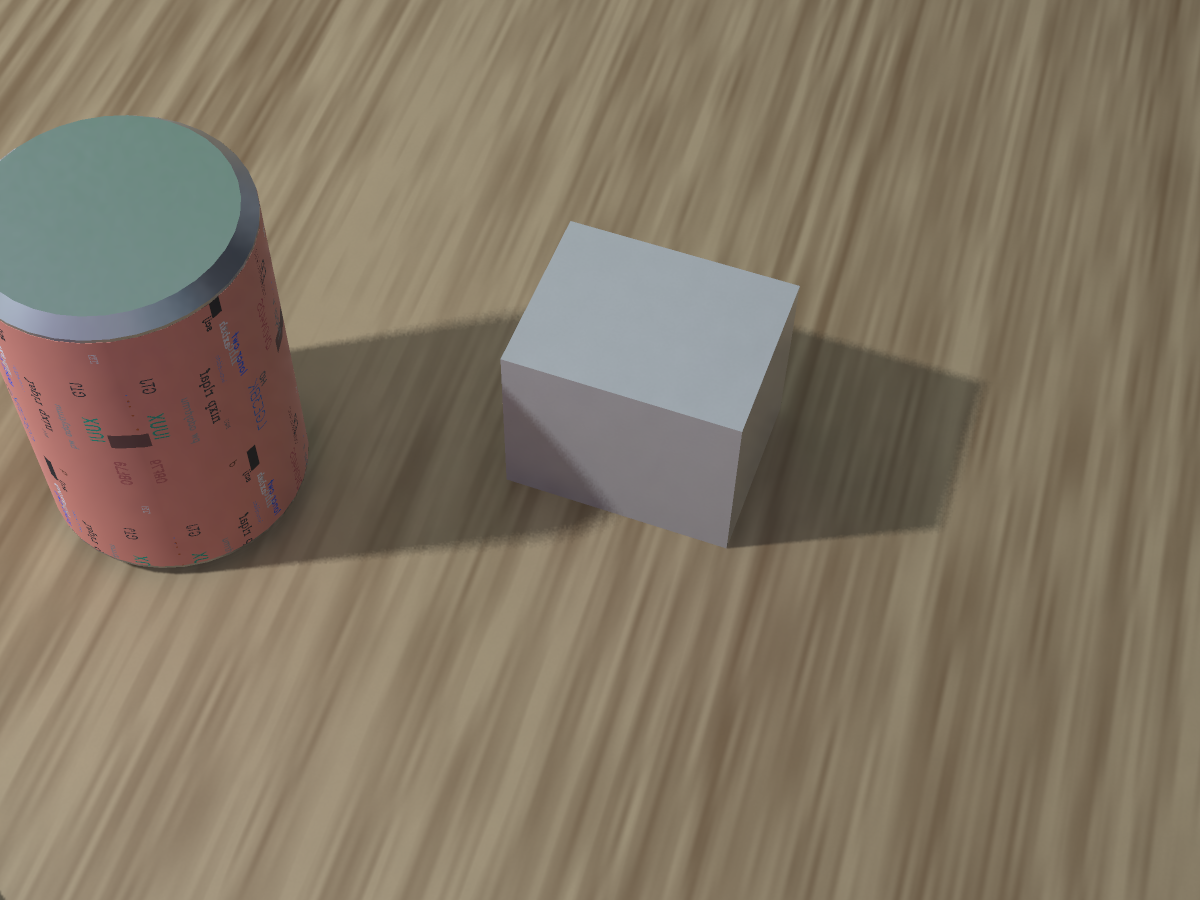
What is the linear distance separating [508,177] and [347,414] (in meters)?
0.108

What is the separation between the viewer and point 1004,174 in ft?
1.979

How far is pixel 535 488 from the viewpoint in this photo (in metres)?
0.528

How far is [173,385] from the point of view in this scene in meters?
0.443

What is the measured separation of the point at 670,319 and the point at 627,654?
93mm

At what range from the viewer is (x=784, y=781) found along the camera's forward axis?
1.561 feet

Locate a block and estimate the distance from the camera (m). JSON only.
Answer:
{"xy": [646, 381], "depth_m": 0.479}

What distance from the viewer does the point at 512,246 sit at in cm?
58.2

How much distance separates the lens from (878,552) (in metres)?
0.517

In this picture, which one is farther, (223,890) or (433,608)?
(433,608)

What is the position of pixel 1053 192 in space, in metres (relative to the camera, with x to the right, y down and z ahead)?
(0.150, -0.085, 0.599)

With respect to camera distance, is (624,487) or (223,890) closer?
(223,890)

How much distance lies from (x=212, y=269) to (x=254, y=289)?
0.060 ft

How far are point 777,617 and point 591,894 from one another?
96mm

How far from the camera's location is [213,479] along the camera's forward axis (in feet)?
1.573

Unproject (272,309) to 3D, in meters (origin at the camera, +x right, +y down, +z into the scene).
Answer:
(-0.084, -0.036, 0.466)

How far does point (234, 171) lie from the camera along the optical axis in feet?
1.473

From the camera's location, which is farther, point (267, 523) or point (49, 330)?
point (267, 523)
